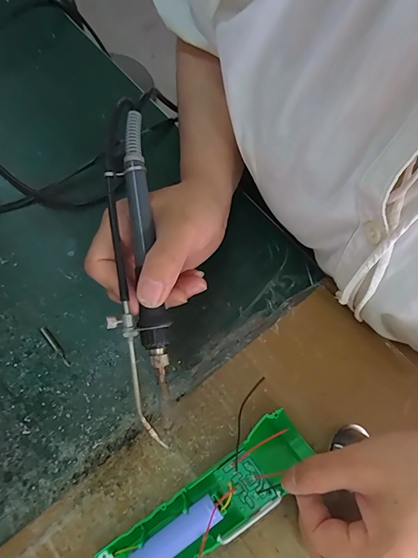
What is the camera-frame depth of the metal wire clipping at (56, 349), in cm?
30.4
